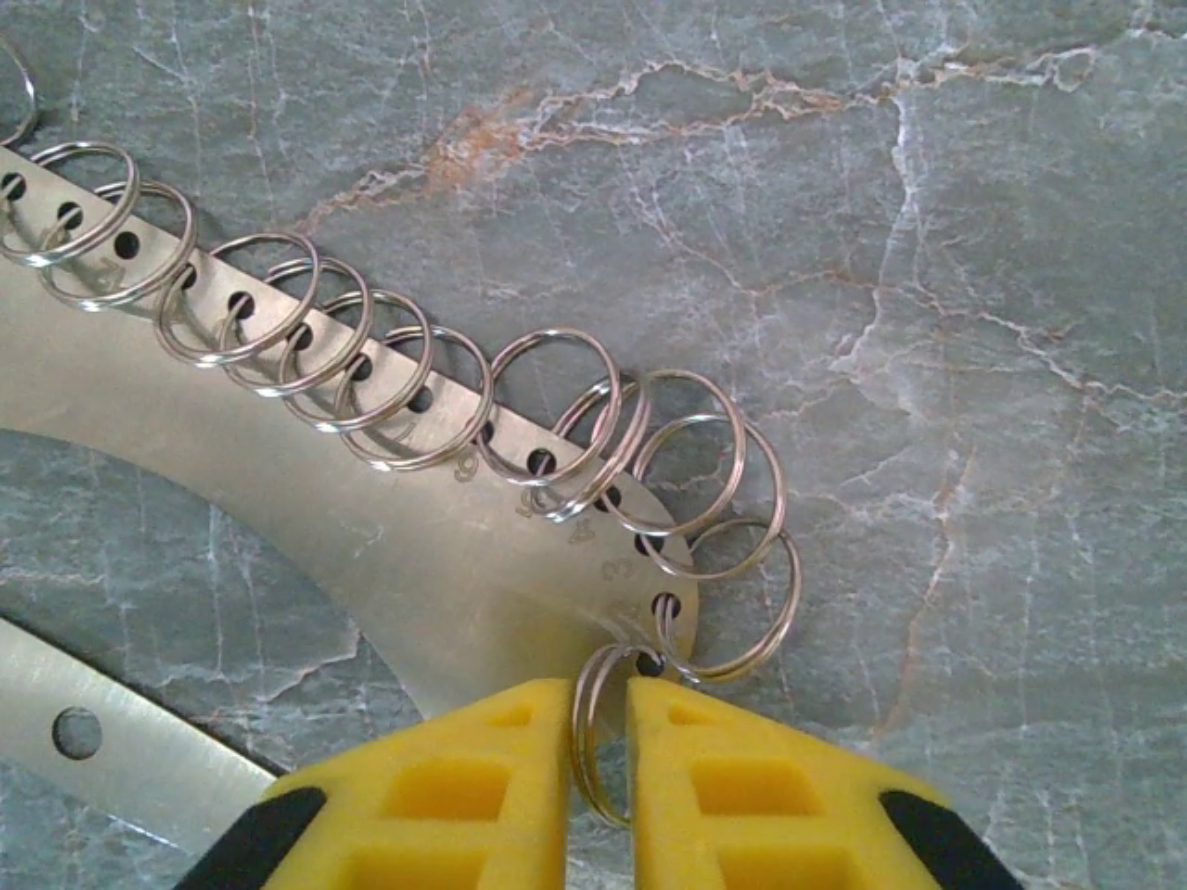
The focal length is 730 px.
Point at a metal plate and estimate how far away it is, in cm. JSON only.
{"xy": [158, 774], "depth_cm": 11.0}
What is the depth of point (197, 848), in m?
0.11
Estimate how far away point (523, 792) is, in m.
0.06
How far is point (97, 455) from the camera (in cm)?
11.0
